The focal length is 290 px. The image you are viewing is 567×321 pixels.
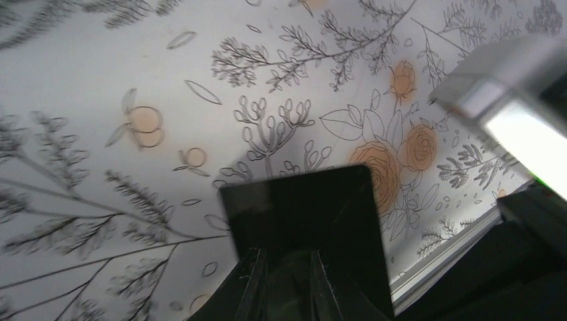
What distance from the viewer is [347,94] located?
136 mm

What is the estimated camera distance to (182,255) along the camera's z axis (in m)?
0.102

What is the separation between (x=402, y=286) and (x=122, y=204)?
14.9 centimetres

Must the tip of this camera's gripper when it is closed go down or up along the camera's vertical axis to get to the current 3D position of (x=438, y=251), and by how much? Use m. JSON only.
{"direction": "down", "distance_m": 0.023}

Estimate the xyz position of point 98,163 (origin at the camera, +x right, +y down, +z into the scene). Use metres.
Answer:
(-0.057, 0.001, 0.088)

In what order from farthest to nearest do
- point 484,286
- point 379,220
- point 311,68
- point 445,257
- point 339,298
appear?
point 445,257 > point 379,220 > point 311,68 > point 484,286 > point 339,298

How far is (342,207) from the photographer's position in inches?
5.33

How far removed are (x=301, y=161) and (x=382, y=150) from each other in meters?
0.050

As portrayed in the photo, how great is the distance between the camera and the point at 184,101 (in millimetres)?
100

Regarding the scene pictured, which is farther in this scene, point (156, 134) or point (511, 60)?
point (156, 134)

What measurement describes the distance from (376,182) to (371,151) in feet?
0.054

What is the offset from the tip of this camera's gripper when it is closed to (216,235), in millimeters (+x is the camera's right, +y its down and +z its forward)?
(-27, -6, 13)

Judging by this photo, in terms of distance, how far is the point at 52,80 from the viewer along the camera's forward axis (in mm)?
81

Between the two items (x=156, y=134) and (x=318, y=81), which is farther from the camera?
(x=318, y=81)

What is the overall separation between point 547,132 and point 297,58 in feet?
0.284

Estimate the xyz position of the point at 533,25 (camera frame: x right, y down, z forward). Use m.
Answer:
(0.195, -0.105, 0.225)

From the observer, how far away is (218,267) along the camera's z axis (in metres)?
0.108

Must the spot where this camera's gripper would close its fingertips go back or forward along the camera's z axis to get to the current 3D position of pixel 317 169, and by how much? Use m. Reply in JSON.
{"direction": "forward", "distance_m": 0.034}

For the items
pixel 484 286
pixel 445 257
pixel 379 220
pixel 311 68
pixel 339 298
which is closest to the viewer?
pixel 339 298

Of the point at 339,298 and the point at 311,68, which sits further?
the point at 311,68

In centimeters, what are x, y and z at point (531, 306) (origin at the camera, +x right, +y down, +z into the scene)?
(6.7, 4.0, 7.8)

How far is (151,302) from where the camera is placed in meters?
0.097

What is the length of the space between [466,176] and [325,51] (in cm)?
13.2

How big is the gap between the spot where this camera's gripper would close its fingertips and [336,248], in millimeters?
45

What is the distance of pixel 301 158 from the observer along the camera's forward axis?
124mm

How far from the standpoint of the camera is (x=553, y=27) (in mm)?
244

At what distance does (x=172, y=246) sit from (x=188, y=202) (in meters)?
0.016
